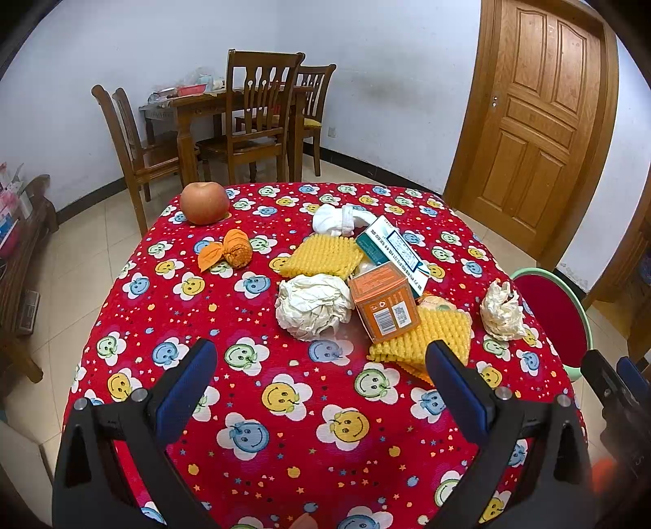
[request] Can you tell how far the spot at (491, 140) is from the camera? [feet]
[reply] 4.2 ft
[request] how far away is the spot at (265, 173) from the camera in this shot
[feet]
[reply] 6.1 ft
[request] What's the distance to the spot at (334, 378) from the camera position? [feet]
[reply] 0.6 ft
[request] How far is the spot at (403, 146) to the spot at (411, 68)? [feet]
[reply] 2.0 ft
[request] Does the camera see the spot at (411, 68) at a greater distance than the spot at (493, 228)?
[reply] no
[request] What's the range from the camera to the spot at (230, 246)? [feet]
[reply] 0.9 ft
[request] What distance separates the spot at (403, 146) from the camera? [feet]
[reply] 5.3 ft
